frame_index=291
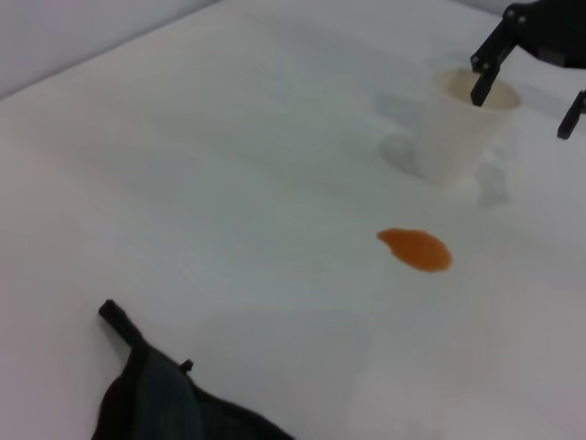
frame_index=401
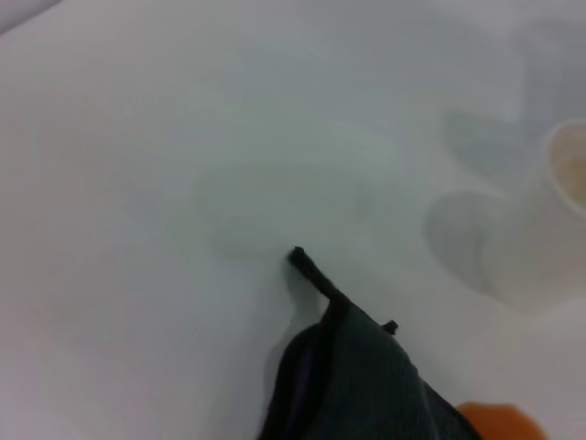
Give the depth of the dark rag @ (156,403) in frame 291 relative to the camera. Around 26.6 centimetres
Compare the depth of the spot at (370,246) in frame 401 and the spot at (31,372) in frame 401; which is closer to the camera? The spot at (31,372) in frame 401
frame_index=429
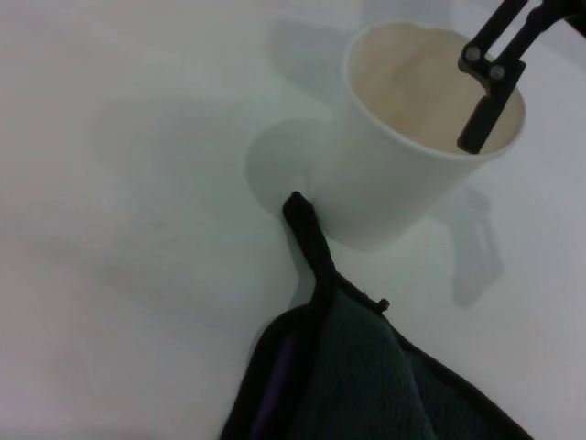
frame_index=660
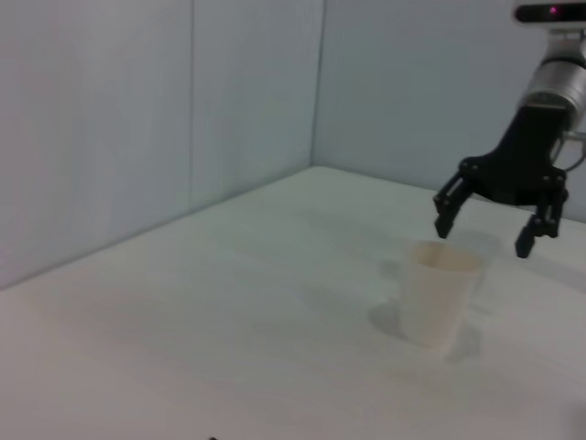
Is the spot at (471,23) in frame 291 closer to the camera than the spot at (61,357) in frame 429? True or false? False
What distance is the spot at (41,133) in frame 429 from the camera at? Around 24.2 centimetres
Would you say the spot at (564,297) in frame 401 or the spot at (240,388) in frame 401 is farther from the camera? The spot at (564,297) in frame 401
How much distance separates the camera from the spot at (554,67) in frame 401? Around 43.4 centimetres
